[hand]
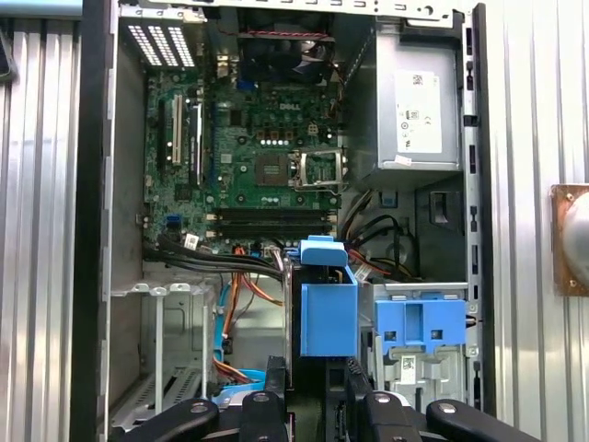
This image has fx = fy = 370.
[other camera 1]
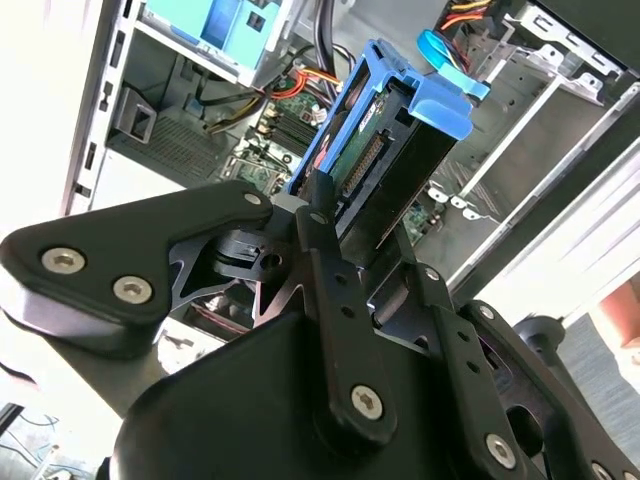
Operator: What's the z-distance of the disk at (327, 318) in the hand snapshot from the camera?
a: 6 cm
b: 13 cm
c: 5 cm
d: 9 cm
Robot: b: 13 cm
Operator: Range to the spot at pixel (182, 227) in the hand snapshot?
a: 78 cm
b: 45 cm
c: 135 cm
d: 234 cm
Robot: b: 45 cm
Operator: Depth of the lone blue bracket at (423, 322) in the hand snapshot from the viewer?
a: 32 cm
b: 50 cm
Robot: a: 32 cm
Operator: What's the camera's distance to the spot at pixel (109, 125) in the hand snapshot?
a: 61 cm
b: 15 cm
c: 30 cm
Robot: c: 30 cm
